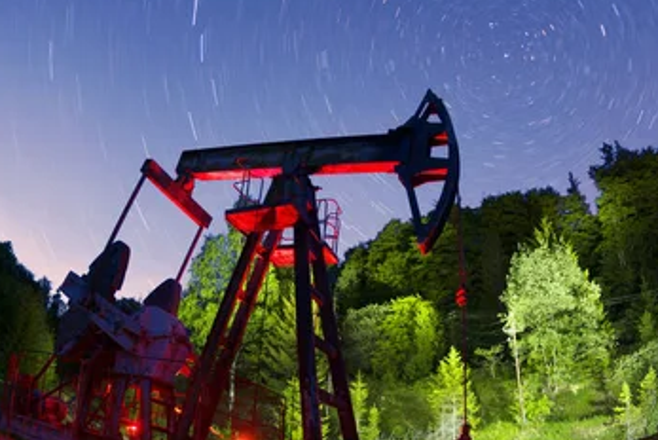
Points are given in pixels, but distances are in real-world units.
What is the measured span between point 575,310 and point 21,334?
37.3 metres

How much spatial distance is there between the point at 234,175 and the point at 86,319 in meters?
4.73

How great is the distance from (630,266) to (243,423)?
1603 inches

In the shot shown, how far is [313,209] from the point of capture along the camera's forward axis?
51.5ft

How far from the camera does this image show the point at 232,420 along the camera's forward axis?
16473 mm

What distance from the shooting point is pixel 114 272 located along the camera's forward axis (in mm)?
15788

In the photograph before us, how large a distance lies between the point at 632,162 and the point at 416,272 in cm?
2139

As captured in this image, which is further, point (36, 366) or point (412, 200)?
point (36, 366)

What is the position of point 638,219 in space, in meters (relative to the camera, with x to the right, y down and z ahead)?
(24.69, -0.07, 53.10)

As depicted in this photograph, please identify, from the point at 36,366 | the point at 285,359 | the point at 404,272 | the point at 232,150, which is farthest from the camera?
the point at 404,272

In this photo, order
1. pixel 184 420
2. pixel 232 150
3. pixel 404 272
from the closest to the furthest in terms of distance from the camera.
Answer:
pixel 184 420, pixel 232 150, pixel 404 272

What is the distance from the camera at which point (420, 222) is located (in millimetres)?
14467

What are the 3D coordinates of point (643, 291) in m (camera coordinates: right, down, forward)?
(20.27, 4.58, 42.88)

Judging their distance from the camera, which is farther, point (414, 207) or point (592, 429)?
point (592, 429)

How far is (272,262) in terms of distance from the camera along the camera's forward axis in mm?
16275

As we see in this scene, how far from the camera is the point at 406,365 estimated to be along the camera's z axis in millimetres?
46535

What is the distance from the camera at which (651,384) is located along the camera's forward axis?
101 feet

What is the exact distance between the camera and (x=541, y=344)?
124ft

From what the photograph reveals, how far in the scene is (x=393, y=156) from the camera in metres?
15.4

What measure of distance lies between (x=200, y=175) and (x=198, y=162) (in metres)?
0.35

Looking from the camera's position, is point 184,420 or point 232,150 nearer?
point 184,420

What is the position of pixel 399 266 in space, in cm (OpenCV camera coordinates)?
(675, 444, 6473)

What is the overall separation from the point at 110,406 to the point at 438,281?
47947mm
